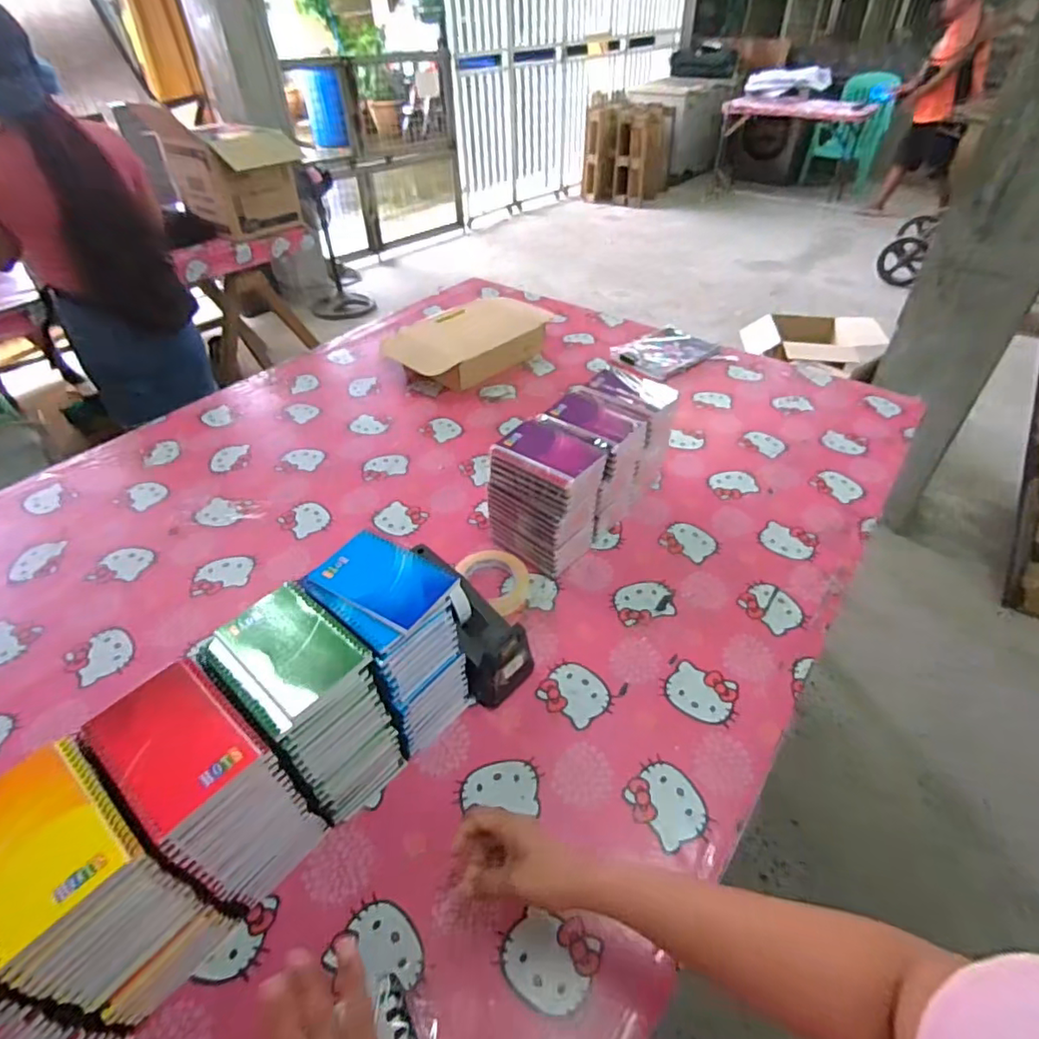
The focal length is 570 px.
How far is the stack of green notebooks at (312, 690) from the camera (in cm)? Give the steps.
Endpoints: (243, 611), (383, 791)
True span ≈ 22.9 cm
Span in the image = √((383 − 243)² + (791 − 611)²) = 228 px
Distance = focal length × true span / span in the image = 570 × 22.9 / 228 = 57.2 cm
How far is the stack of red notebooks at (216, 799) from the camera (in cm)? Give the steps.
Endpoints: (119, 699), (278, 886)
True span ≈ 22.0 cm
Span in the image = √((278 − 119)² + (886 − 699)²) = 245 px
Distance = focal length × true span / span in the image = 570 × 22.0 / 245 = 51.2 cm
